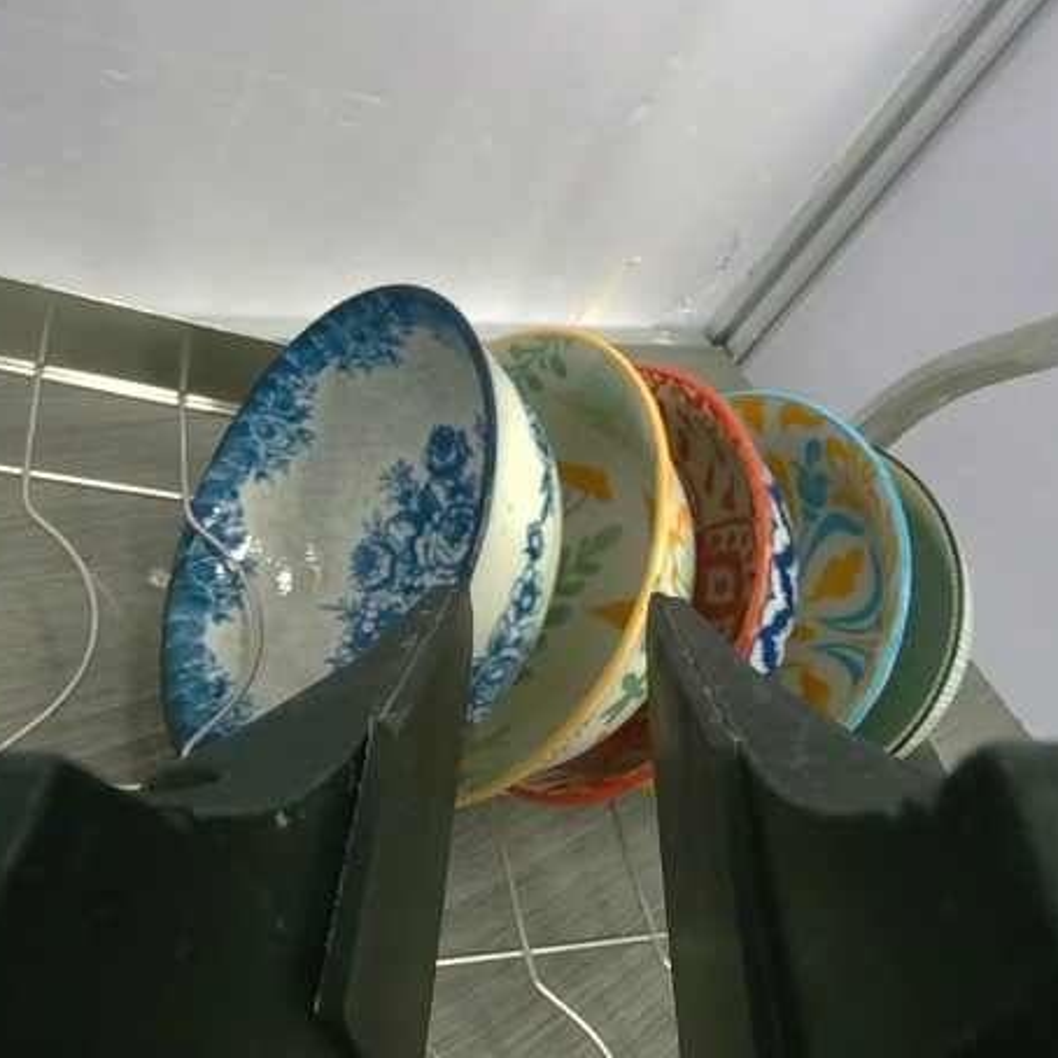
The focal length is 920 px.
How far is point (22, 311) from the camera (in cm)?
28.6
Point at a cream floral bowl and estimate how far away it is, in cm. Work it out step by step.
Location: (625, 516)
Opposite edges: (571, 756), (600, 340)
Span in pixels = sqrt((600 - 571)**2 + (756 - 340)**2) = 417 px
Actual span ~ 9.2 cm
Depth = focal length * actual span / span in pixels = 920 * 9.2 / 417 = 20.3 cm
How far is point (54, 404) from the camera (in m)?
0.296
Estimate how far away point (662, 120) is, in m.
0.443
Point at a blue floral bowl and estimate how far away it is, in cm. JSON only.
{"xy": [383, 469], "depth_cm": 22.5}
